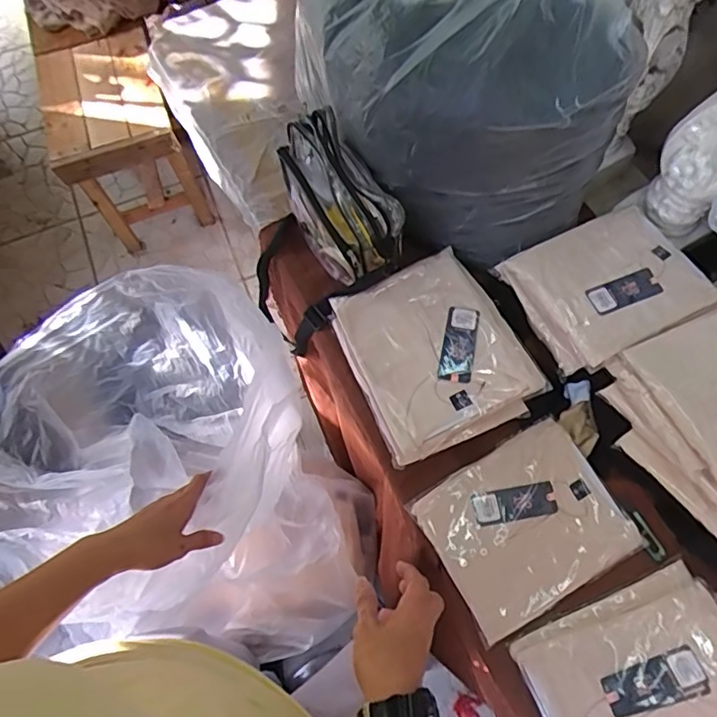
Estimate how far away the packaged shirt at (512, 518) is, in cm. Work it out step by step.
Endpoints: (450, 576), (599, 477)
Physical span ≈ 25.2 cm
Apparent span = √((599 - 450)² + (576 - 477)²) = 179 px
Focal length ≈ 540 px
Depth = focal length · physical span / apparent span = 540 · 25.2 / 179 = 76.0 cm
